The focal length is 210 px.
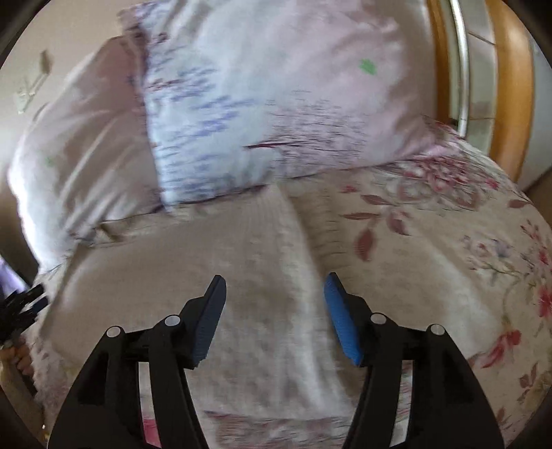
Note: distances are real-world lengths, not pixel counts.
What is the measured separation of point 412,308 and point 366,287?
4.2 cm

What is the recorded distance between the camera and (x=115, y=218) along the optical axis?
11.22 inches

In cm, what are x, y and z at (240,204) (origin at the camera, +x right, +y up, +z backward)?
(-4.1, 2.4, -24.8)

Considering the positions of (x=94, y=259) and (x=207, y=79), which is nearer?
(x=207, y=79)

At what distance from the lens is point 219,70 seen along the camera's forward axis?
195mm

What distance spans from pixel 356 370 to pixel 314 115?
0.23 m

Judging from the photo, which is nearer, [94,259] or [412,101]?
[412,101]

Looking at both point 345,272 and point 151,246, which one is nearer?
point 345,272

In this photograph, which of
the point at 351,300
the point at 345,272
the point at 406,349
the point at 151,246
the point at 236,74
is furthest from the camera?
the point at 151,246

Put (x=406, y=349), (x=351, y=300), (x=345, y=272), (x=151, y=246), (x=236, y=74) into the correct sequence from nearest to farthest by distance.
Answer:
(x=406, y=349) → (x=351, y=300) → (x=345, y=272) → (x=236, y=74) → (x=151, y=246)

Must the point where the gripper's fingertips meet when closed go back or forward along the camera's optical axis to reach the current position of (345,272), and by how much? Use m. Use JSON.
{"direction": "forward", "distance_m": 0.037}

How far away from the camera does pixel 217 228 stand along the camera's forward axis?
0.23 metres

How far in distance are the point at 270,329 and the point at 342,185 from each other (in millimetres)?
179

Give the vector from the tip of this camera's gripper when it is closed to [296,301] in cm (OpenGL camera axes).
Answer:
(1.4, -1.7, -1.3)

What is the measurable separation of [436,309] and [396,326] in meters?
0.08

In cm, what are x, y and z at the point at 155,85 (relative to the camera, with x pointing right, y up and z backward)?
(-16.5, 19.2, -20.9)

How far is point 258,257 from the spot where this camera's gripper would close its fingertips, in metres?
0.06

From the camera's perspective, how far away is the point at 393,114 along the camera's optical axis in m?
0.19

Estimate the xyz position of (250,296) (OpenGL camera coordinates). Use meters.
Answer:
(-0.019, -0.055, -0.157)

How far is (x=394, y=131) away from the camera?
20.3cm

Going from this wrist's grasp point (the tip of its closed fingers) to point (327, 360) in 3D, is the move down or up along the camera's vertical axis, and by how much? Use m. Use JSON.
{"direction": "down", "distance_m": 0.046}

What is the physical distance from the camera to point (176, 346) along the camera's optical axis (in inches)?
2.48

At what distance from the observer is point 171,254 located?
0.22m

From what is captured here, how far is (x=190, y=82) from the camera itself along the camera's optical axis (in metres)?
0.20

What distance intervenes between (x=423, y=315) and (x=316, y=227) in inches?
5.16

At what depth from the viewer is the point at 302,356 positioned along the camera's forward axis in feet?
0.38

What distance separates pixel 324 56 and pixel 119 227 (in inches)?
15.31
